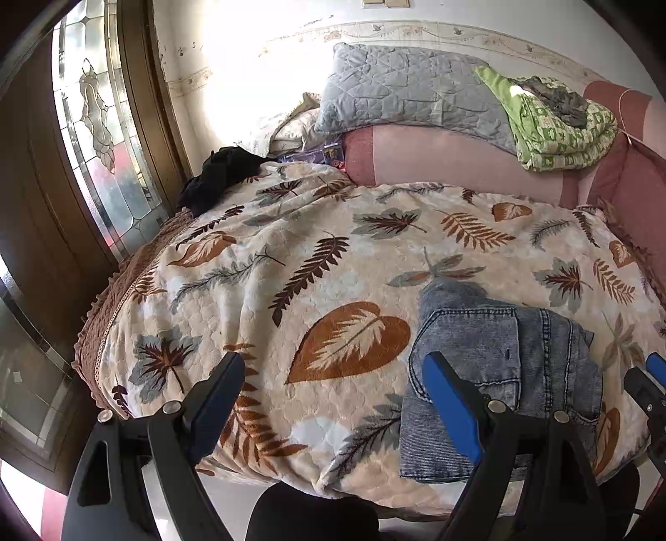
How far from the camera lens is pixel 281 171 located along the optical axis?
29.22 inches

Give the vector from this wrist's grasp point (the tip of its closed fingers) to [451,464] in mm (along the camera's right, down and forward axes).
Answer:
(98, 112, 25)

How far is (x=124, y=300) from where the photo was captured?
15.84 inches

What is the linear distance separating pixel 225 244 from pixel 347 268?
262 mm

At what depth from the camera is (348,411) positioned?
24.2 centimetres

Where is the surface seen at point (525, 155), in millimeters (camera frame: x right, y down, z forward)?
(523, -354, 473)

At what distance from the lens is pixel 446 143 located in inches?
23.35

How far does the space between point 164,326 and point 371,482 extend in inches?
14.64

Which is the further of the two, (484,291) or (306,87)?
(306,87)

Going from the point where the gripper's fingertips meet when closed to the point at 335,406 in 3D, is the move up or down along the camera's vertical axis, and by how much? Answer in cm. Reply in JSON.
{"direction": "down", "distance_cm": 9.2}

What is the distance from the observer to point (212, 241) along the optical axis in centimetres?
49.6

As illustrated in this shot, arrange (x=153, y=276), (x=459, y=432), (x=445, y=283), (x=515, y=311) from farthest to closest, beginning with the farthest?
(x=153, y=276) > (x=445, y=283) > (x=515, y=311) > (x=459, y=432)

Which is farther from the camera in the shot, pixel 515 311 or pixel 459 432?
pixel 515 311

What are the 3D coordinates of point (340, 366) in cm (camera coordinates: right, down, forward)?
(1.0, 9.1, 28.0)

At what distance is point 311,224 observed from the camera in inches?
20.75

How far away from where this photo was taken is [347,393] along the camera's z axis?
255mm

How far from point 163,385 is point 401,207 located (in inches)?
22.90

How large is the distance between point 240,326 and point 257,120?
770 millimetres

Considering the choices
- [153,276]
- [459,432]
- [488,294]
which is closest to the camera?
[459,432]

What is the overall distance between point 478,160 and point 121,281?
38.76 inches

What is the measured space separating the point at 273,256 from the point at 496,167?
0.66 metres

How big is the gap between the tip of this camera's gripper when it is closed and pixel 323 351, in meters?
0.17

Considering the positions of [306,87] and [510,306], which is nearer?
[510,306]

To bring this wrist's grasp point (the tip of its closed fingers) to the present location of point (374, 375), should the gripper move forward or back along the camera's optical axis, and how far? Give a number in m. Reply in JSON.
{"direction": "forward", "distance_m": 0.135}

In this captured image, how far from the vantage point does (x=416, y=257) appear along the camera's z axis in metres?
0.42

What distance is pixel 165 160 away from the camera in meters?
0.93

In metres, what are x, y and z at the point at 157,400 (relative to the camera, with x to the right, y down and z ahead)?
(-0.241, 0.158, 0.266)
